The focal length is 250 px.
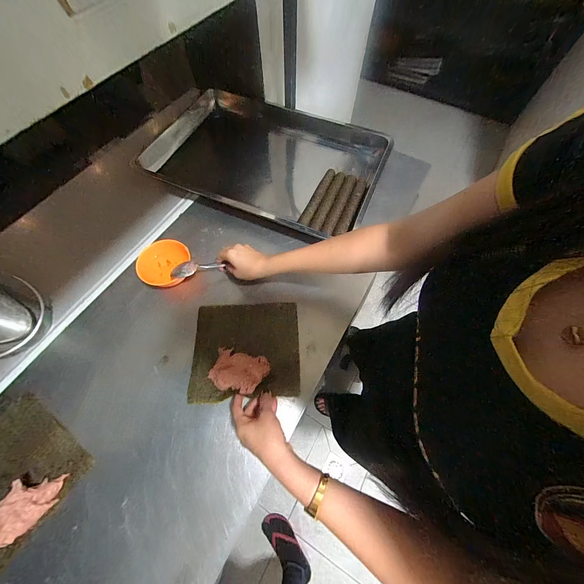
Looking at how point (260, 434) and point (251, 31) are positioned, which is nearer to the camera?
point (260, 434)

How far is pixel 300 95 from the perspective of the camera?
1.362 metres

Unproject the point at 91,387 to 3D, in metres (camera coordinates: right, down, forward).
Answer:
(-0.365, 0.173, 0.449)

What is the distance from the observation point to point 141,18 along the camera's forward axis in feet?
1.308

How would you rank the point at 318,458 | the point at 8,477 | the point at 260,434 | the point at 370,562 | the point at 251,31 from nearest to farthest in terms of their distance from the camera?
the point at 370,562
the point at 260,434
the point at 8,477
the point at 251,31
the point at 318,458

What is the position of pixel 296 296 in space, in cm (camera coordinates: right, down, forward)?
(1.0, 0.9, 52.3)

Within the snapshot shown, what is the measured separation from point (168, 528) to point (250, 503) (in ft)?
0.407

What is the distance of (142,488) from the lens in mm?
388

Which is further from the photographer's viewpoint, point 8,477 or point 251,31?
point 251,31

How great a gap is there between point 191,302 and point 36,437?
1.071 ft

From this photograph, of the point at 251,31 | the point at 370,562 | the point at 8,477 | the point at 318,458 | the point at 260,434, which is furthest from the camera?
the point at 318,458

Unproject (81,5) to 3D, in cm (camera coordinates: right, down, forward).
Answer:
(-28.8, -39.3, 33.9)

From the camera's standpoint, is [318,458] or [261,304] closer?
[261,304]

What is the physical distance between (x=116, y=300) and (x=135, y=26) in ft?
1.569

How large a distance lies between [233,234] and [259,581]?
1.314 meters

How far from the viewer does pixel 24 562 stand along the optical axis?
343 millimetres

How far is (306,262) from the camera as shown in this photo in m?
0.425

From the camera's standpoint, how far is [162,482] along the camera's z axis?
39.1 centimetres

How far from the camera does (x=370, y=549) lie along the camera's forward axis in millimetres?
260

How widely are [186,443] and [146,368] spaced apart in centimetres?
15.6

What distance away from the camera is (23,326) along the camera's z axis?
1.515ft

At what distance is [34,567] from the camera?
344 millimetres

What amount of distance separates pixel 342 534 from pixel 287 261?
368 mm
